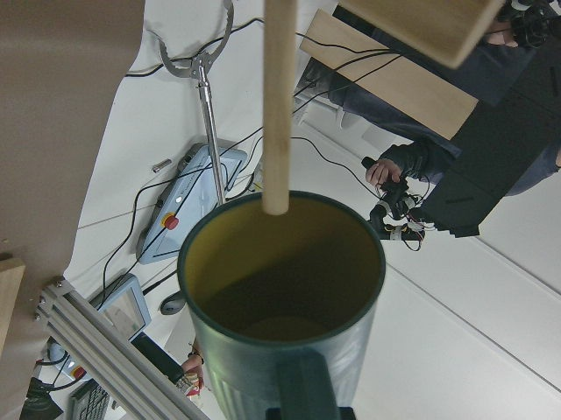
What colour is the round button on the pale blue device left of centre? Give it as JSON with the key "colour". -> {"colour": "red"}
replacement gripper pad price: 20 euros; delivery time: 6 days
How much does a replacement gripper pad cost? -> A replacement gripper pad costs 20 euros.
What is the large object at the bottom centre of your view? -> A mug
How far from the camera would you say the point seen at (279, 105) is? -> 12.0 centimeters
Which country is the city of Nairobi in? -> Kenya
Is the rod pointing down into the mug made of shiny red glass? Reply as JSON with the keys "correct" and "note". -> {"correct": false, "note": "The rod is not red glass; it is light tan and looks like wood."}
